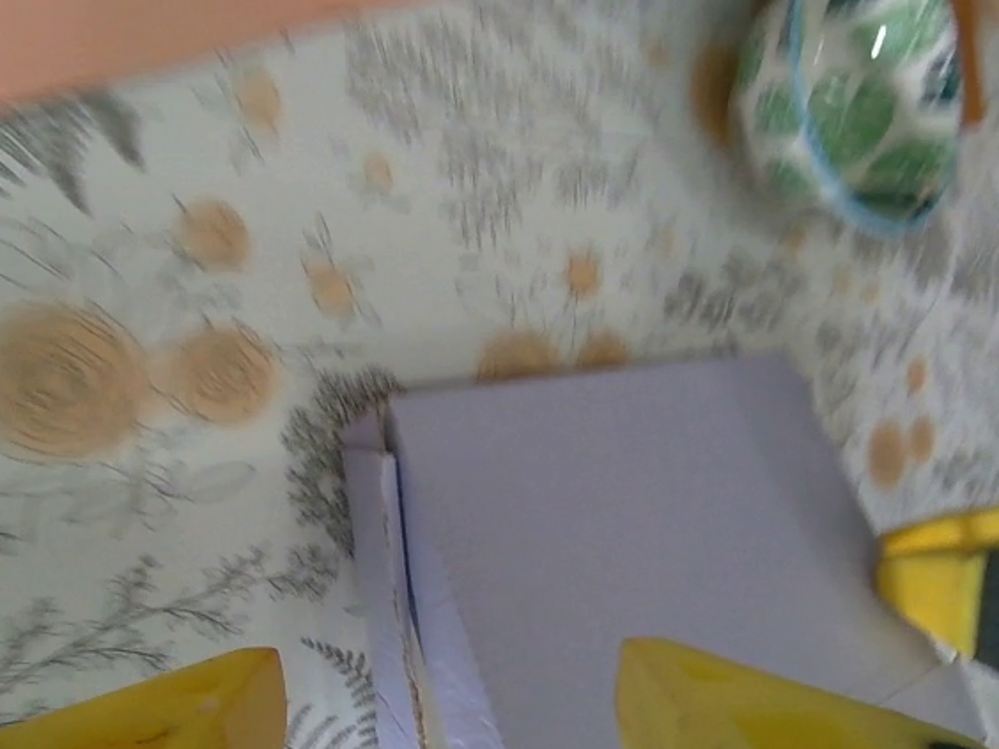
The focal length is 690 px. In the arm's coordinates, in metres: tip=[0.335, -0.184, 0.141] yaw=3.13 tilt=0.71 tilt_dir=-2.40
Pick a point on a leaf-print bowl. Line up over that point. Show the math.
Leaf-print bowl: pixel (847, 101)
Going straight down, the gripper lands at: (221, 554)
Gap right in the picture ≈ 0.286 m
Gap up in the picture ≈ 0.187 m
Picture right, in the arm's axes = (cos(yaw), sin(yaw)) = (cos(3.13), sin(3.13)) = (-1.000, 0.012)
Picture up, in the arm's axes = (-sin(yaw), cos(yaw)) = (-0.012, -1.000)
Move = gap right · picture right + gap up · picture up = 0.286 · (-1.000, 0.012) + 0.187 · (-0.012, -1.000) = (-0.288, -0.184) m
Goal = tip + move = (0.335, -0.184) + (-0.288, -0.184) = (0.047, -0.368) m
Distance to move = √((-0.288)² + (-0.184)²) = 0.342 m
Lined up already (within 0.02 m)? 0.342 ≥ 0.02, so no
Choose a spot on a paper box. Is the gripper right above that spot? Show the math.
Paper box: pixel (544, 523)
Going straight down, the gripper lands at: (221, 554)
Gap right in the picture ≈ 0.079 m
Gap up in the picture ≈ 0.007 m
Picture right, in the arm's axes = (cos(yaw), sin(yaw)) = (cos(3.13), sin(3.13)) = (-1.000, 0.012)
Picture up, in the arm's axes = (-sin(yaw), cos(yaw)) = (-0.012, -1.000)
Move = gap right · picture right + gap up · picture up = 0.079 · (-1.000, 0.012) + 0.007 · (-0.012, -1.000) = (-0.079, -0.006) m
Goal = tip + move = (0.335, -0.184) + (-0.079, -0.006) = (0.256, -0.190) m
Distance to move = √((-0.079)² + (-0.006)²) = 0.079 m
Lined up (within 0.02 m)? 0.079 ≥ 0.02, so no
